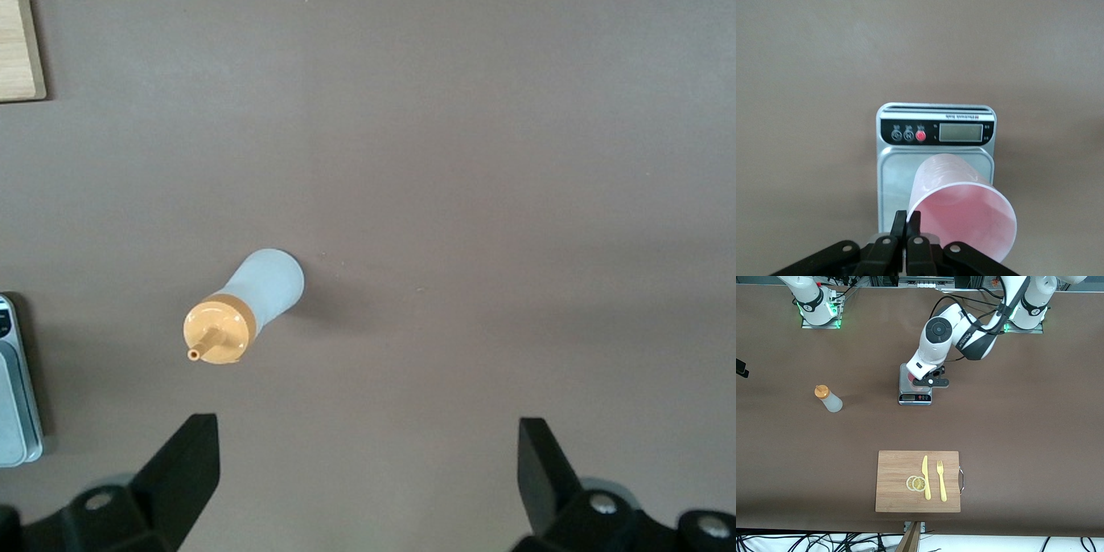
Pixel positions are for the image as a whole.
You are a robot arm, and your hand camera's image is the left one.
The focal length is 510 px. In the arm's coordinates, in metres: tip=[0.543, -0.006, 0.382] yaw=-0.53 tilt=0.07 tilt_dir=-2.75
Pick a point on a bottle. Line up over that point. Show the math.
Bottle: pixel (245, 306)
Spot straight below the gripper: (407, 235)
Error right in the picture ≈ -0.128 m
Error up in the picture ≈ -0.035 m
Picture right, in the arm's axes = (cos(yaw), sin(yaw)) = (cos(-0.53), sin(-0.53)) = (0.863, -0.506)
Picture up, in the arm's axes = (-sin(yaw), cos(yaw)) = (0.506, 0.863)
Move = error right · picture right + error up · picture up = -0.128 · (0.863, -0.506) + (-0.035) · (0.506, 0.863) = (-0.128, 0.035) m
New position = tip + move = (0.543, -0.006) + (-0.128, 0.035) = (0.415, 0.029) m
Distance to move = √((-0.128)² + 0.035²) = 0.133 m
Lined up to begin with (within 0.02 m)? 0.133 ≥ 0.02, so no
